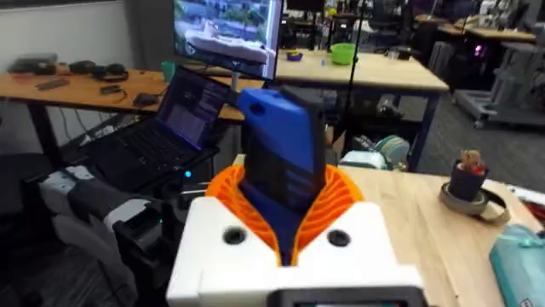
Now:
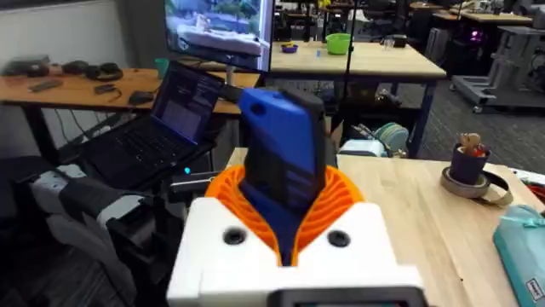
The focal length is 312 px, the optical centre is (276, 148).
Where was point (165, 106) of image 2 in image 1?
[170, 110]
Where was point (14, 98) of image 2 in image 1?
[20, 95]
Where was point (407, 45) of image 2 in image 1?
[411, 57]
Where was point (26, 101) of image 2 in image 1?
[32, 98]
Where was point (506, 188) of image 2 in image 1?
[503, 207]
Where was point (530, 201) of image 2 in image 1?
[527, 221]
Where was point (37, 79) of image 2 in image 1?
[44, 77]
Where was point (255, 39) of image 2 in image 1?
[262, 47]
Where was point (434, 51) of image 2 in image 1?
[438, 65]
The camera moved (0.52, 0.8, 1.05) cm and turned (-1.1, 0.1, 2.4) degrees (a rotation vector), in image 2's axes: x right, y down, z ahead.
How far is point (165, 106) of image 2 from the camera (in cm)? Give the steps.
In image 1: (170, 110)
Lens distortion: small
Without the rotation = (170, 110) rotated by (1.1, -0.1, -2.4) degrees = (168, 108)
Parallax in x = 168 - 165 = 3 px, too small to triangulate
Estimated depth ~ 102.4 cm
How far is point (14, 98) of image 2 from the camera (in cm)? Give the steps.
In image 1: (20, 95)
Lens distortion: small
Without the rotation = (20, 95) rotated by (1.1, -0.1, -2.4) degrees = (16, 100)
Parallax in x = 16 - 14 = 2 px, too small to triangulate
Estimated depth ~ 154.2 cm
